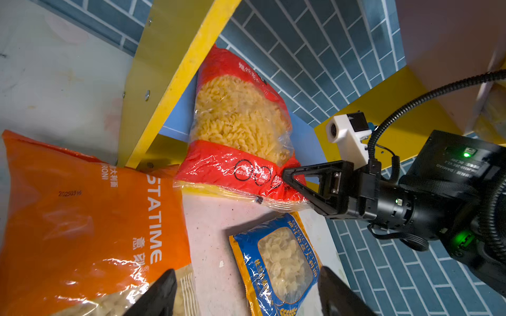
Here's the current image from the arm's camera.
depth from camera for the orange bag seen at column 95, row 229

16.6 cm

Looking down from my wrist, is the orange bag seen at column 95, row 229 off to my left? True or false?

true

